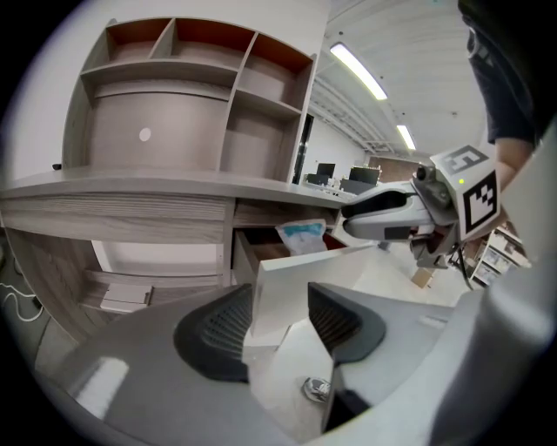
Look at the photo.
<question>What depth would a depth sensor at the camera report for point (233, 138)? Measure in m. Round it.</question>
<answer>0.44</answer>
<question>Who's farther from the camera here, point (301, 155) or point (276, 206)?</question>
<answer>point (301, 155)</answer>
<question>distance camera point (239, 204)
Measure in m. Round it.</question>
<answer>0.16</answer>
<question>Point (355, 174) closer than 4 metres to the lens?</question>
<answer>yes</answer>
